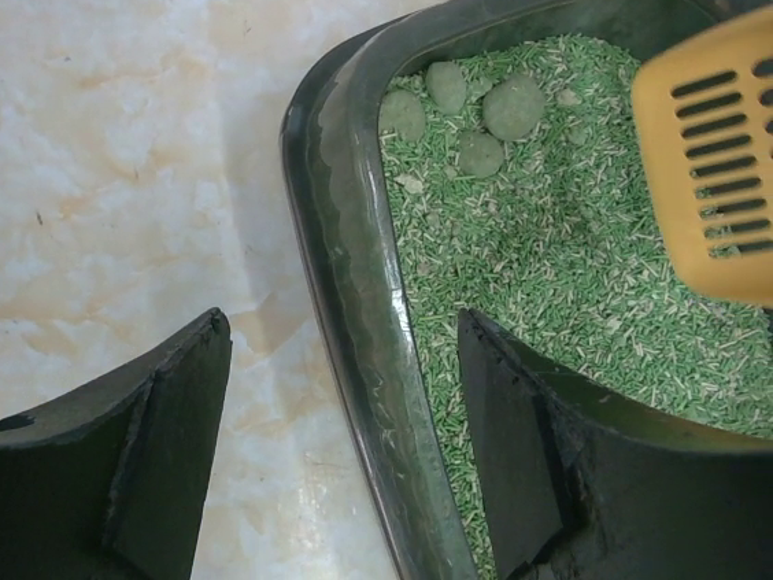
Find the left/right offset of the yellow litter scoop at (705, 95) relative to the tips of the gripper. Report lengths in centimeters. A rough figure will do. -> right 14 centimeters
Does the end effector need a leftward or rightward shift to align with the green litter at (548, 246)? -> right
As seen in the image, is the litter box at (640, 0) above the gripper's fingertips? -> yes
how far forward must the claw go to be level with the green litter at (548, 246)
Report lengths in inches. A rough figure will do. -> 4 inches
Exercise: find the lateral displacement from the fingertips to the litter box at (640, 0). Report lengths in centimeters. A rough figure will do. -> right 16 centimeters
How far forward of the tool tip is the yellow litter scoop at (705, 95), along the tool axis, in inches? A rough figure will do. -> 4 inches
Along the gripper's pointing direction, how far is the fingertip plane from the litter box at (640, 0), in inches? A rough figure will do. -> 8 inches
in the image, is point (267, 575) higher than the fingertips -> no
